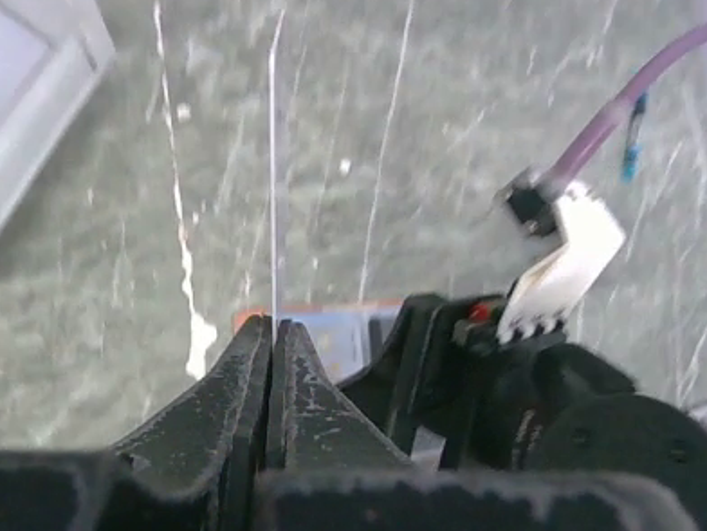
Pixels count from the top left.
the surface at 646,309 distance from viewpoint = 63cm
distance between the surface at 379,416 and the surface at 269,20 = 25cm
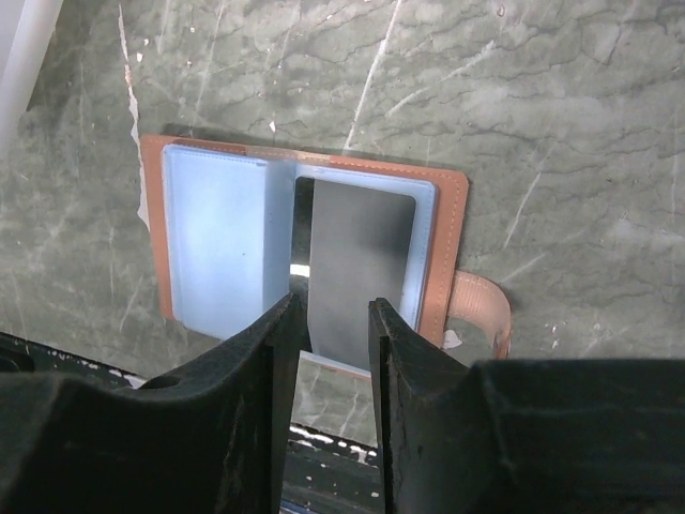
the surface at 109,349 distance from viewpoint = 29cm
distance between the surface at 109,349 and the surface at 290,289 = 17cm
